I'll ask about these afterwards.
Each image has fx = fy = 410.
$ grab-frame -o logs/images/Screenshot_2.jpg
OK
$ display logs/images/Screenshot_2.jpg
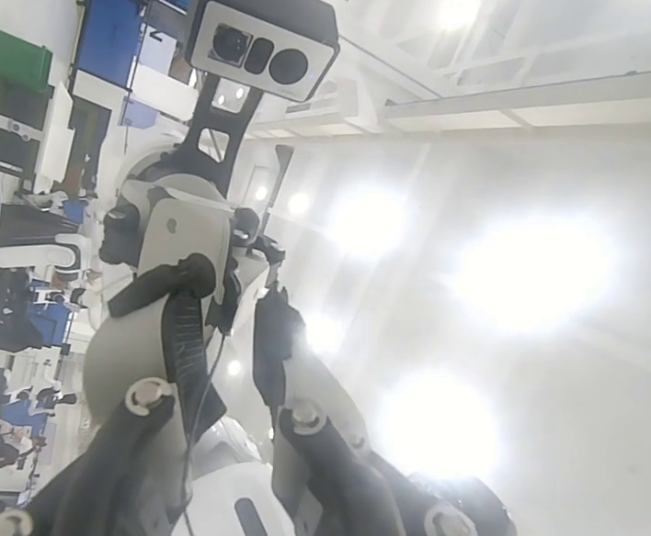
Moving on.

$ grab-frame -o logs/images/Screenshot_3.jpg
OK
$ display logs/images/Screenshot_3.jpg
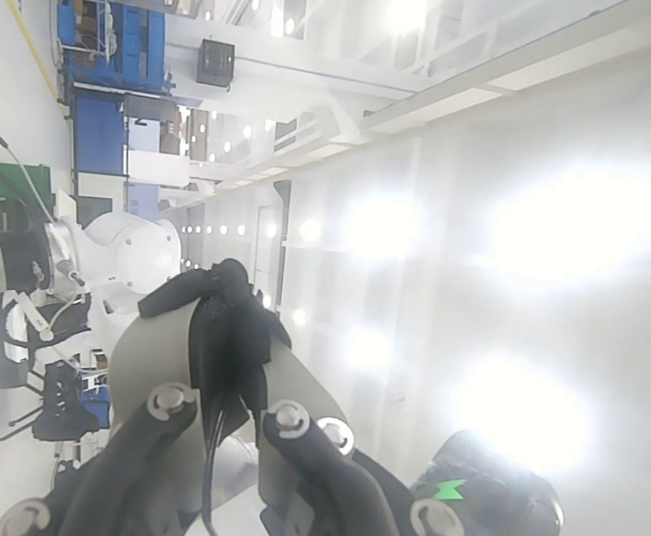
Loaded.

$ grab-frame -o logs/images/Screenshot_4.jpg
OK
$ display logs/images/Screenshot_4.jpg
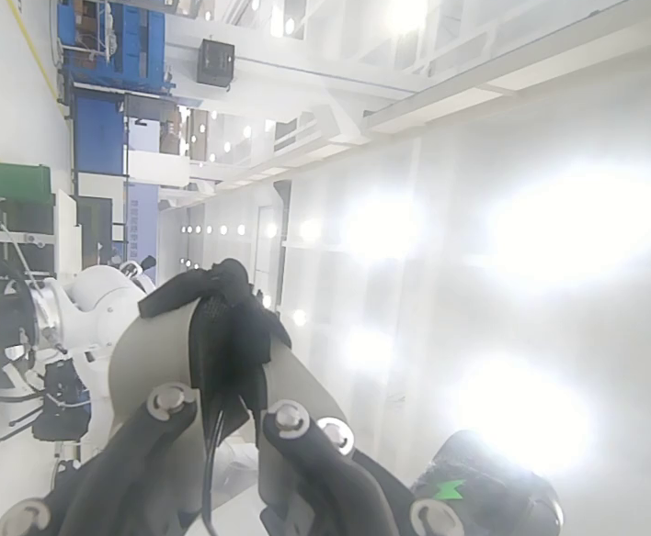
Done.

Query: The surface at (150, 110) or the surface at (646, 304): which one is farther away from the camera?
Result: the surface at (150, 110)
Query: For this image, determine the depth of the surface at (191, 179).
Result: 8.29 metres
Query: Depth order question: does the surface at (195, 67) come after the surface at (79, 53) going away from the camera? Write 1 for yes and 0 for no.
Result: 1
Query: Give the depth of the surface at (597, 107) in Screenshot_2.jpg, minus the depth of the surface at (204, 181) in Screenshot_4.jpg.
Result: -2.36 metres
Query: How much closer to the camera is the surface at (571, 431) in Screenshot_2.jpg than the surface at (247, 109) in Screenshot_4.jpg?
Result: 1.83 metres
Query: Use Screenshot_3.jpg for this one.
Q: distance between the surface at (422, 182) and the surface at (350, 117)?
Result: 1.88 metres
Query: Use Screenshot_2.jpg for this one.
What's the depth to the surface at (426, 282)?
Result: 7.77 metres
